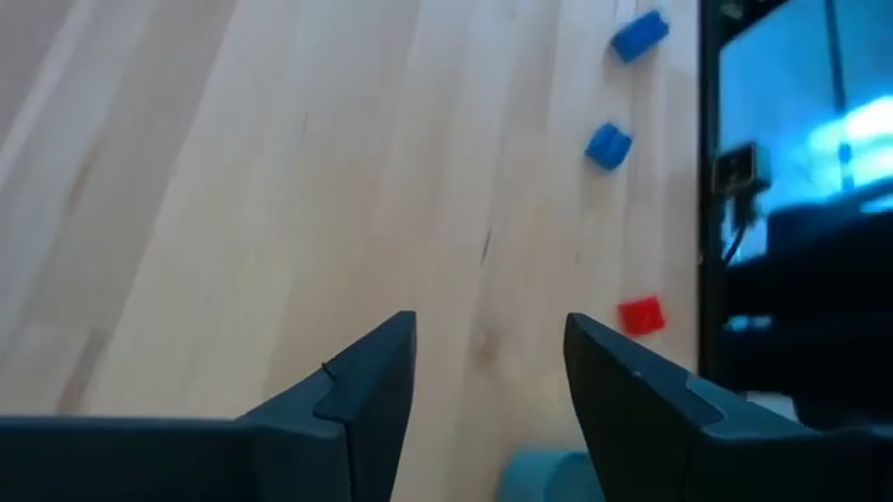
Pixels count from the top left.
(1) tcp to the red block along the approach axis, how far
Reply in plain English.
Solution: About 10.4 inches, forward only.
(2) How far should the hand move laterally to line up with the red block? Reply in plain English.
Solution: Roughly 6.3 inches right for the red block.
